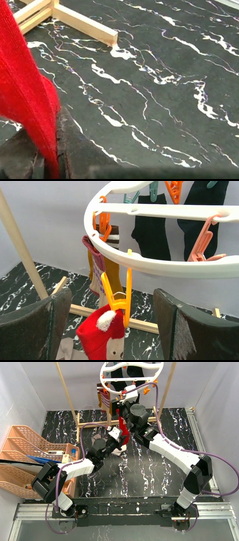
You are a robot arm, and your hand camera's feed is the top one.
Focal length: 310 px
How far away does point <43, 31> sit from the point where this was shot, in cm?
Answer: approx. 51.1 cm
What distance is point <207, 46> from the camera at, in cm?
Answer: approx. 52.3 cm
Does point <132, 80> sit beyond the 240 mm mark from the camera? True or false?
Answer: true
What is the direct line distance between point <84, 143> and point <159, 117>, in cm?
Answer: approx. 33.1 cm
